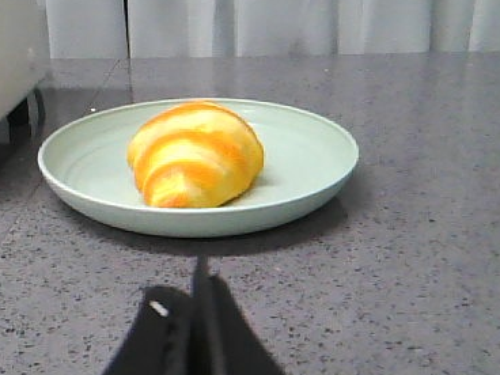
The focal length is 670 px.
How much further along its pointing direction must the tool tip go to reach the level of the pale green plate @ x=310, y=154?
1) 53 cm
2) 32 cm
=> 2) 32 cm
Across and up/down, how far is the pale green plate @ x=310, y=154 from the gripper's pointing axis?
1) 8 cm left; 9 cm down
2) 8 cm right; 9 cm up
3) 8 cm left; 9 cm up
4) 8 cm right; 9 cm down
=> 4) 8 cm right; 9 cm down
